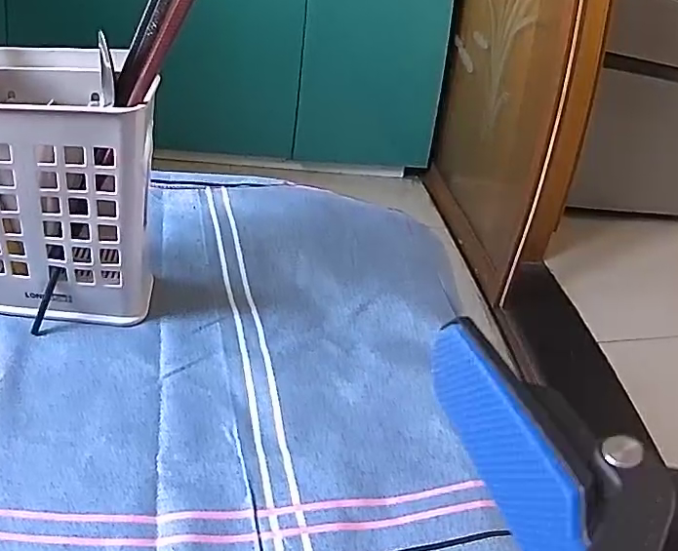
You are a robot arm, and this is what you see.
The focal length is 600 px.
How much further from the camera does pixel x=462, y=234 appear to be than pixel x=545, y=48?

0.43 meters farther.

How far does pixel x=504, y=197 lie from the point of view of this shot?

It's about 1.35 meters away.

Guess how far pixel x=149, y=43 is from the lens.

The camera is 0.34 meters from pixel x=149, y=43.

